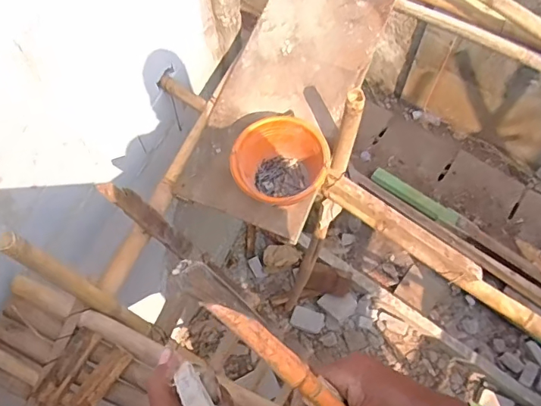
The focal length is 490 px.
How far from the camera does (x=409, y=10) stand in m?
1.883

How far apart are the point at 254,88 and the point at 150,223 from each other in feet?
1.894

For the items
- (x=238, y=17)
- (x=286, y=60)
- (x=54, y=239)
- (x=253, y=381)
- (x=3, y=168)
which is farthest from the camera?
(x=253, y=381)

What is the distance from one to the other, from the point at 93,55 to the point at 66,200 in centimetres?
47.5

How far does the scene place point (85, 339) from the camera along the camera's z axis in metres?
1.316

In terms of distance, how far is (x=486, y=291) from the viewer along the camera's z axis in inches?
58.99

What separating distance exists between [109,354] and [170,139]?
3.311ft

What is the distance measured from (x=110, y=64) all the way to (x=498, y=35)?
1.351 meters

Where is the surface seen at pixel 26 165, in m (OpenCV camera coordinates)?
(-0.654, -0.101, 1.328)

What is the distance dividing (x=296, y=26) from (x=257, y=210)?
2.412 ft

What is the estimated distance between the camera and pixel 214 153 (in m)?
1.586

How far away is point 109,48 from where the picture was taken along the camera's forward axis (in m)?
1.482

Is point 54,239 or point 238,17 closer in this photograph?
point 54,239

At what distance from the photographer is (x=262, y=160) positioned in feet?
5.046

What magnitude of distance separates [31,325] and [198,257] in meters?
0.545

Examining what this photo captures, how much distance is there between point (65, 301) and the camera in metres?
1.373

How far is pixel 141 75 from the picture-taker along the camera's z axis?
1673mm

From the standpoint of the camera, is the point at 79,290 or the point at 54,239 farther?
the point at 54,239

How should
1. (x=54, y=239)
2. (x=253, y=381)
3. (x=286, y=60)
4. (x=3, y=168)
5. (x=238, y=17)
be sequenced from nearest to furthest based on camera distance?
(x=3, y=168) < (x=54, y=239) < (x=286, y=60) < (x=238, y=17) < (x=253, y=381)

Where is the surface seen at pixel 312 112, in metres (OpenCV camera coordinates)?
(0.140, -0.301, 1.643)

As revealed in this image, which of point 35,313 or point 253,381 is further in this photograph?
point 253,381

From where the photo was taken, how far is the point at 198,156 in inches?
62.63

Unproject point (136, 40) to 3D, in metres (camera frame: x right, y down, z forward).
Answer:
(-0.431, -0.524, 1.594)
